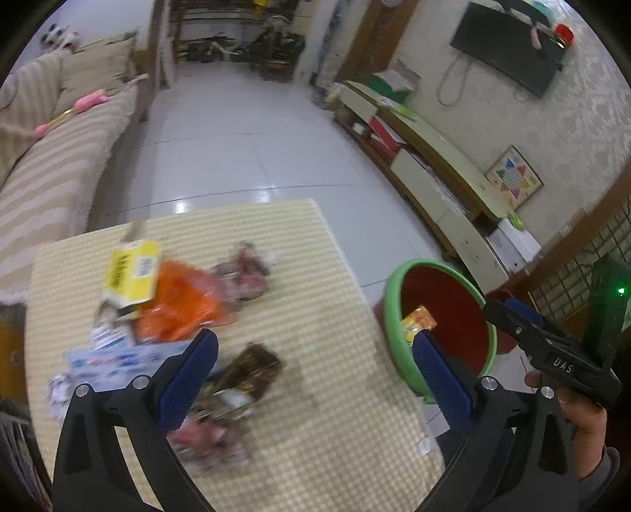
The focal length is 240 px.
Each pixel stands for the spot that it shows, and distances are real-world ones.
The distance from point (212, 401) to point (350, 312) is 214 millimeters.
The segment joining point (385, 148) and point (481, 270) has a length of 964 millimeters.
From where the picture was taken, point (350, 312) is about 333 millimeters away.
